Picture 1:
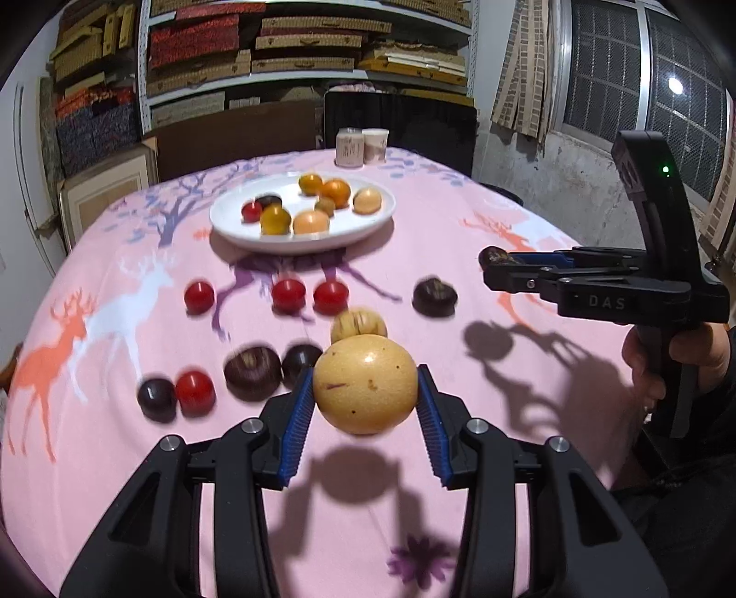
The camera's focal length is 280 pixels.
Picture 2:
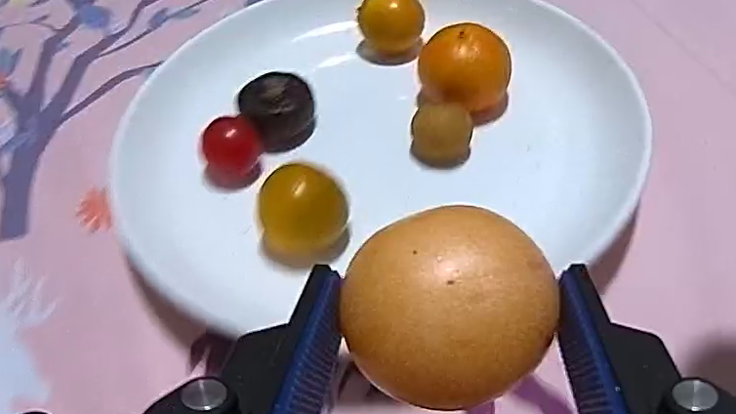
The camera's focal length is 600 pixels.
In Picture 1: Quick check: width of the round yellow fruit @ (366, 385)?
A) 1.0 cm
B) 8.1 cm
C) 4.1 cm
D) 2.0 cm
C
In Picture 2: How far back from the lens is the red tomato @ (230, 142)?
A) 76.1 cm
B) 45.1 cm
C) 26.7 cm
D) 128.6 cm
C
